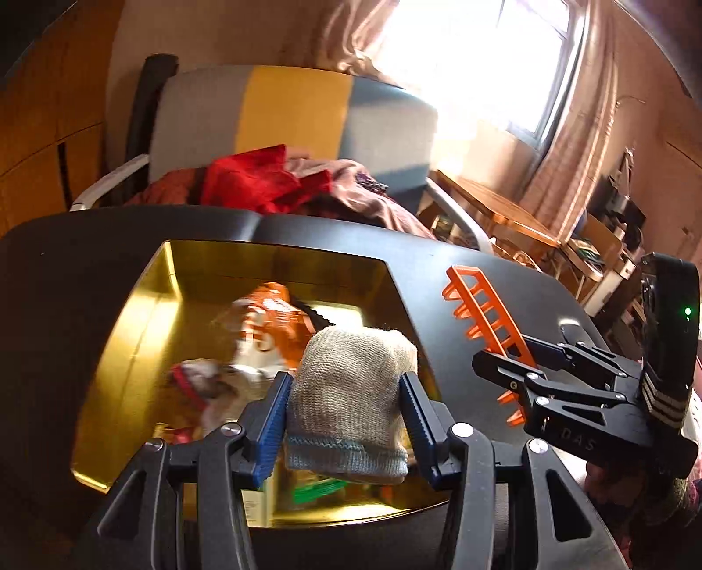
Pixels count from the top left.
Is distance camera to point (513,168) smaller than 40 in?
no

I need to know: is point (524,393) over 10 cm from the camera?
yes

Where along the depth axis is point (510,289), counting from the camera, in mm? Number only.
489

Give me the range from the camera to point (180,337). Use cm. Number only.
23.4

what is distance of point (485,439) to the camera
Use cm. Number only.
6.8

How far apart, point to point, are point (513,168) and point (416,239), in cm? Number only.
130.8

